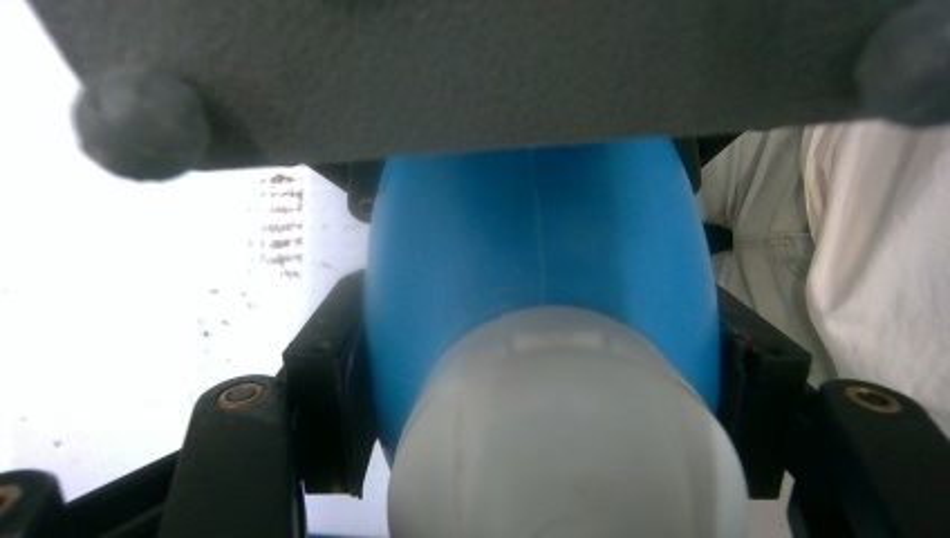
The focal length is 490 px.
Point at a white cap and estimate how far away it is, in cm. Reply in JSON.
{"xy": [565, 442], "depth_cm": 5.0}
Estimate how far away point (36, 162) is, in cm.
34.8
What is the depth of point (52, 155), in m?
0.35
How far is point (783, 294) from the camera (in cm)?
39.2
